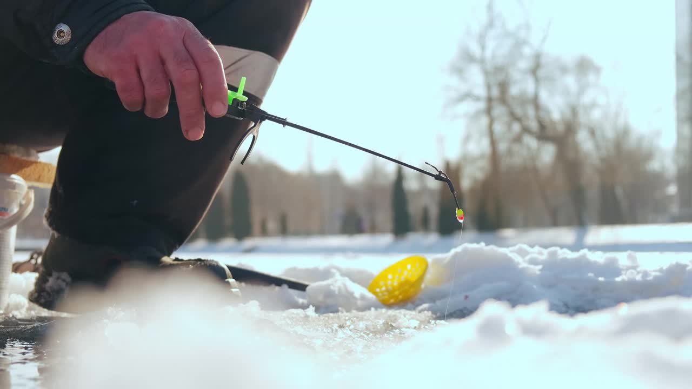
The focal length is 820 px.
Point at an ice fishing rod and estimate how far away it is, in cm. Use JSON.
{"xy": [260, 116], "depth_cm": 91.1}
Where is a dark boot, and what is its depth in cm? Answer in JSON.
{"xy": [103, 267], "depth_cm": 106.8}
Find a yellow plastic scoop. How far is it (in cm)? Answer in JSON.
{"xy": [400, 281], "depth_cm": 127.7}
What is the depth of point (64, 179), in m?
1.111
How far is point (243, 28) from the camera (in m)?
1.110
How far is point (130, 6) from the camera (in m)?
0.858
